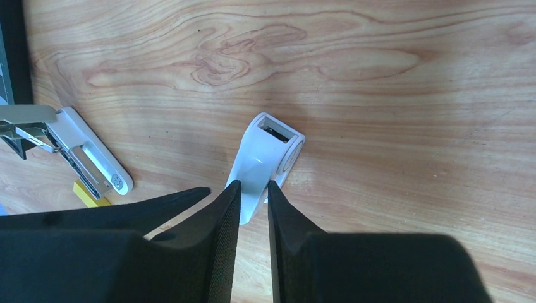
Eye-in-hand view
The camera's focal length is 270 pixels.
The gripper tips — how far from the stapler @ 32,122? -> roughly 23 cm
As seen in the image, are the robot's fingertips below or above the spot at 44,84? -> below
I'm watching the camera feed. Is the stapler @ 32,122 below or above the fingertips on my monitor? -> above
